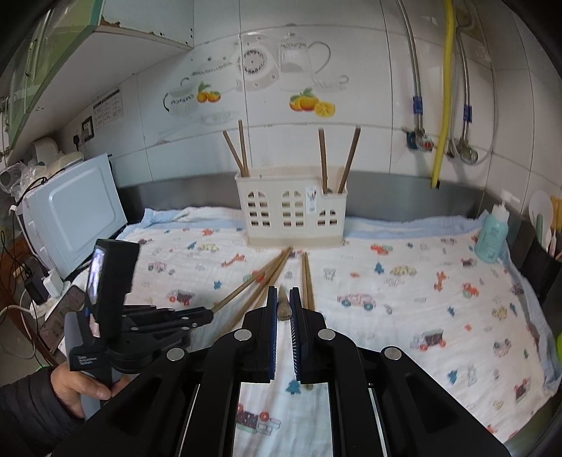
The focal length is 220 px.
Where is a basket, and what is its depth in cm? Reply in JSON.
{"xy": [285, 208], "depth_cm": 37.3}
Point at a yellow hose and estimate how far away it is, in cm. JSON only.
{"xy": [445, 119], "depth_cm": 32.1}
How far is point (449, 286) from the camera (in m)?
0.279
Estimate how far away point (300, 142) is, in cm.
45.4
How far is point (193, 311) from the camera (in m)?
0.239
